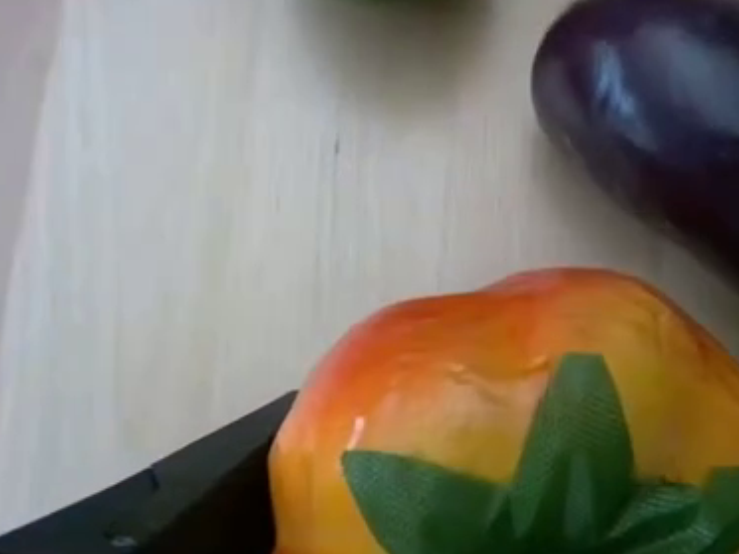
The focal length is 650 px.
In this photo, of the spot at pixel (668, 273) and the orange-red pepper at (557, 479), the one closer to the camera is the orange-red pepper at (557, 479).
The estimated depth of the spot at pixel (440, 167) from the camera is 14 cm.
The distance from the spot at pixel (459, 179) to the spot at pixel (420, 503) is 9 cm.
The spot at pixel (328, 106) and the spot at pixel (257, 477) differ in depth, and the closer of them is the spot at pixel (257, 477).
